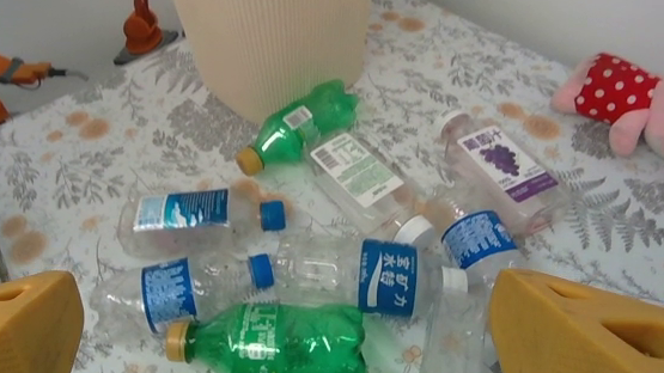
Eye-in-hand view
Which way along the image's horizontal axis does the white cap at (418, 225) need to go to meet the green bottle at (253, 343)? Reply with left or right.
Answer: Left.
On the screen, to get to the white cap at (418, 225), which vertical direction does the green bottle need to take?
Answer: Up.
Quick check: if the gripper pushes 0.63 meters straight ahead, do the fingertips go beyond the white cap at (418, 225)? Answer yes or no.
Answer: Yes.
